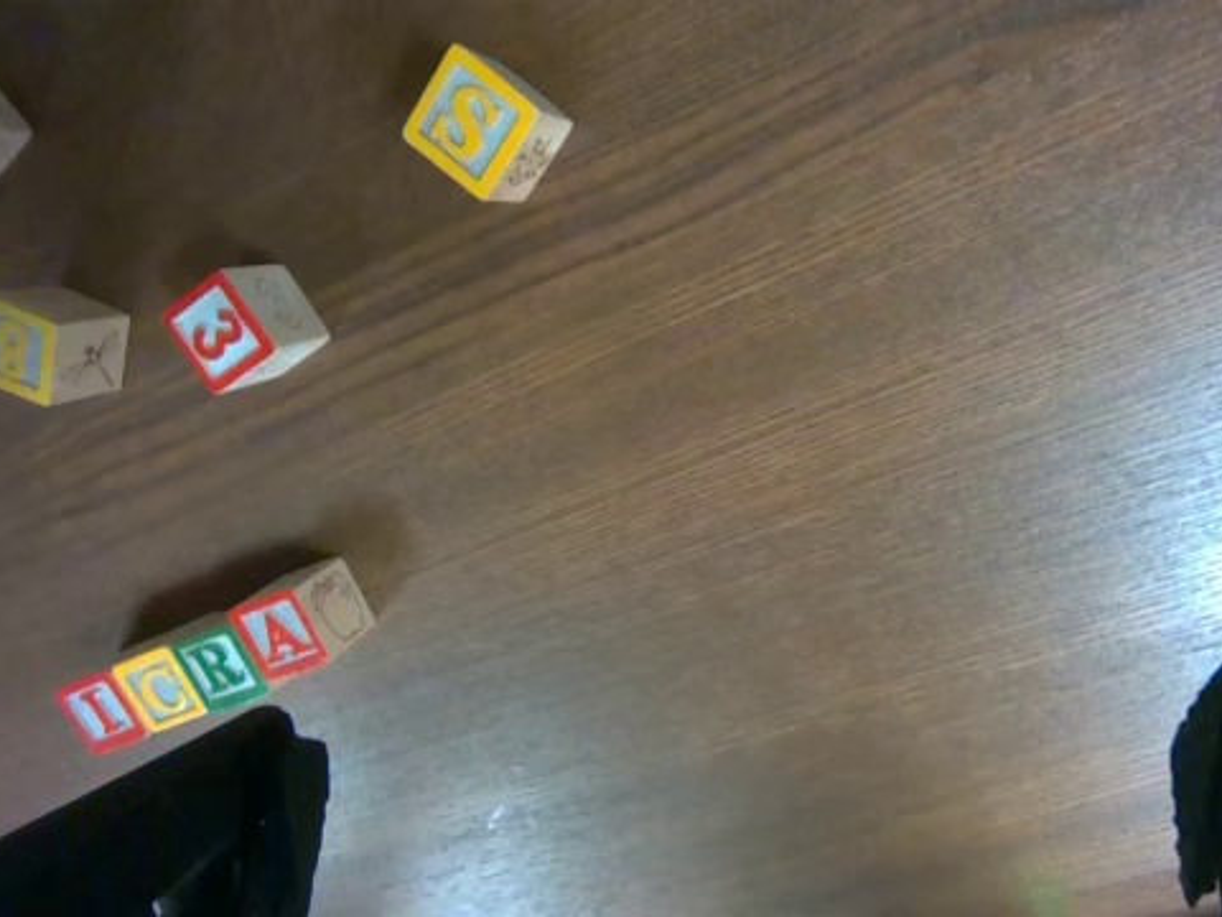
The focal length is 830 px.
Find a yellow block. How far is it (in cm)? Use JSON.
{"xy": [156, 683], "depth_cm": 30.4}
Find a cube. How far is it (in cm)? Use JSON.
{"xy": [245, 327], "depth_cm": 25.8}
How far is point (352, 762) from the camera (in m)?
0.338
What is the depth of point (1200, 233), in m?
0.236
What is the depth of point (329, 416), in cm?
29.5
